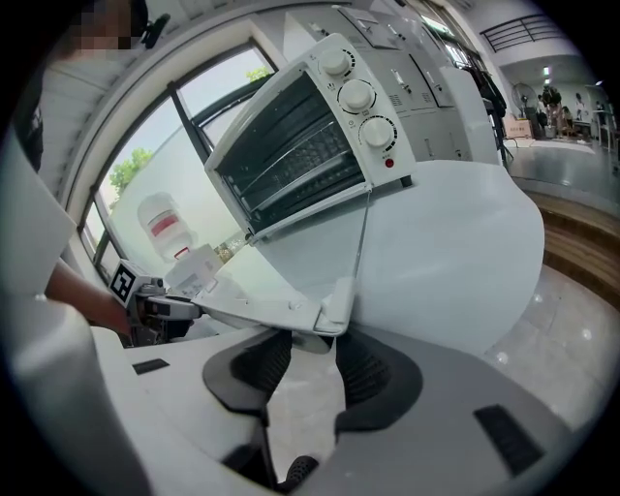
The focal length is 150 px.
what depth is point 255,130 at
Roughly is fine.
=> Roughly 0.25 m from the viewpoint.
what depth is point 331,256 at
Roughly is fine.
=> Roughly 0.15 m from the viewpoint.
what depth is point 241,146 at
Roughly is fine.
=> Roughly 0.29 m from the viewpoint.
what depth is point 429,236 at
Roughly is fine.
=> Roughly 0.10 m from the viewpoint.
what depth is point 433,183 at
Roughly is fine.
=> Roughly 0.18 m from the viewpoint.
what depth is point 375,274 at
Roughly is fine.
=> Roughly 0.11 m from the viewpoint.
